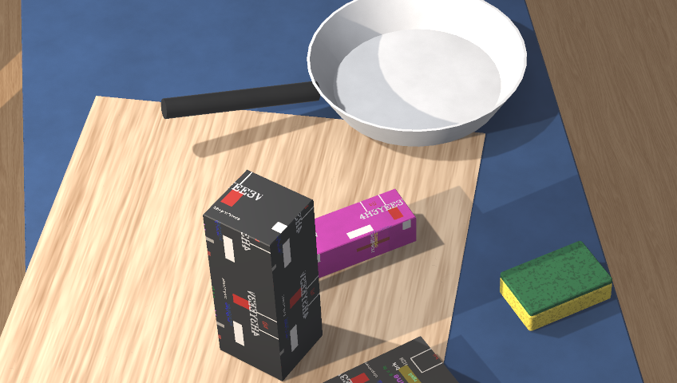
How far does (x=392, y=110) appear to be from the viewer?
2.077 m

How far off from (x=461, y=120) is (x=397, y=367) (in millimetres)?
365

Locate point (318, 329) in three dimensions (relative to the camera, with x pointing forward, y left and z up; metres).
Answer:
(1.844, 0.020, -0.134)

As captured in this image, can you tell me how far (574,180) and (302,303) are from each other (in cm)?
36.9

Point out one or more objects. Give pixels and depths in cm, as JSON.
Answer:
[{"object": "sponge", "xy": [556, 285], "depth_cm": 185.7}, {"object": "box", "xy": [264, 274], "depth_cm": 171.9}]

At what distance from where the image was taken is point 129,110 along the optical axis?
6.886 feet

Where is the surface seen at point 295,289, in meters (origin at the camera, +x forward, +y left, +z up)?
(1.766, 0.040, -0.091)

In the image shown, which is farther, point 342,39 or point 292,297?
point 342,39

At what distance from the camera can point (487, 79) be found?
6.910 feet

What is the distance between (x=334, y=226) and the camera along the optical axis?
6.276 feet

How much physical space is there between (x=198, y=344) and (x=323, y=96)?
0.331 meters

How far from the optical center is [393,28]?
2168mm

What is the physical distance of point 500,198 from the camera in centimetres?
198.3

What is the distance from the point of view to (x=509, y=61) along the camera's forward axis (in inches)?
82.59

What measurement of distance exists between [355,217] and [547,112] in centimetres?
28.2

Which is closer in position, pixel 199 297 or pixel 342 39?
pixel 199 297

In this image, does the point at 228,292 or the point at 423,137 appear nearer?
the point at 228,292

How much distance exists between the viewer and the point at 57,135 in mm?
2077
